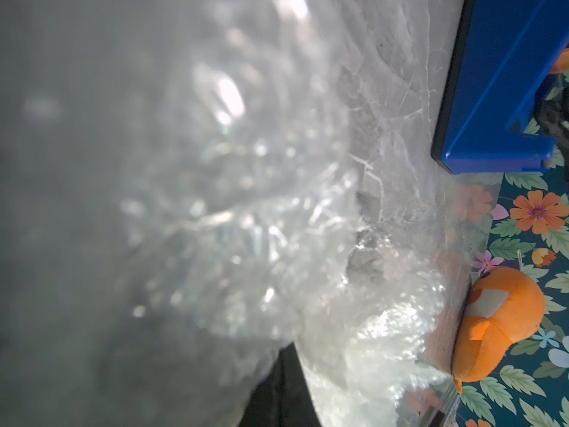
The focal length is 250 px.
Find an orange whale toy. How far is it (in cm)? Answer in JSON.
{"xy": [505, 308], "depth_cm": 42.0}
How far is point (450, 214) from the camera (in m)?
0.273
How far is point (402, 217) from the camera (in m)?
0.179
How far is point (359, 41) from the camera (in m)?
0.112
